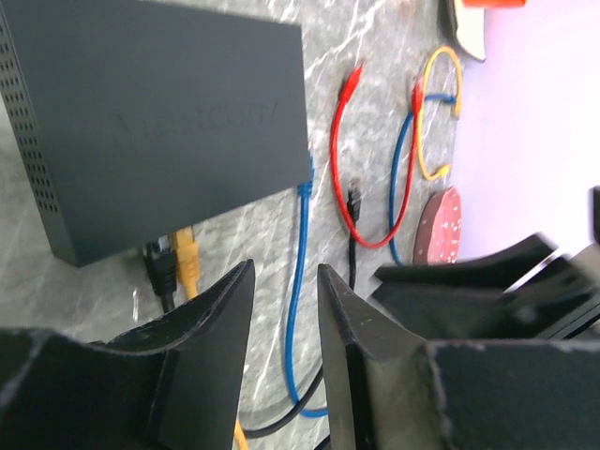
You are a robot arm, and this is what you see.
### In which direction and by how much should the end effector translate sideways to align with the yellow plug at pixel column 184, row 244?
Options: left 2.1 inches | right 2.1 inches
left 2.1 inches

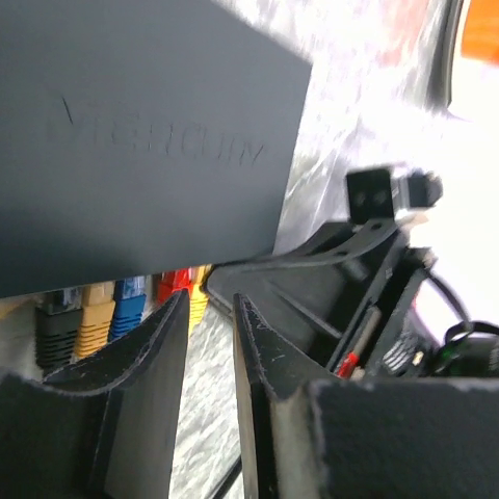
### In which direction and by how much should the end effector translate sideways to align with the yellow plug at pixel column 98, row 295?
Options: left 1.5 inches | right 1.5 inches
left 1.5 inches

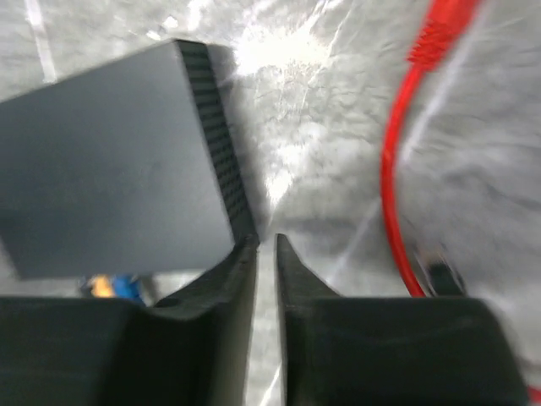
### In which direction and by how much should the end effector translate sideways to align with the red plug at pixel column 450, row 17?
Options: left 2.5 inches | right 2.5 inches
right 2.5 inches

